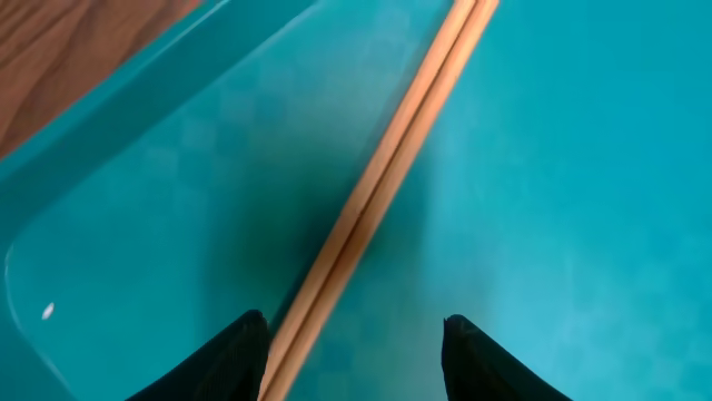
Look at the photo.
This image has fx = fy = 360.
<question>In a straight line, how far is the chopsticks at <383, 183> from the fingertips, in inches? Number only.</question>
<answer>2.3</answer>
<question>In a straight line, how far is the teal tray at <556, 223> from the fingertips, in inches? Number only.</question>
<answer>3.5</answer>
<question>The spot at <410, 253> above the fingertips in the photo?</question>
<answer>yes</answer>
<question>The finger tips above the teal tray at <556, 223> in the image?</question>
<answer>no</answer>
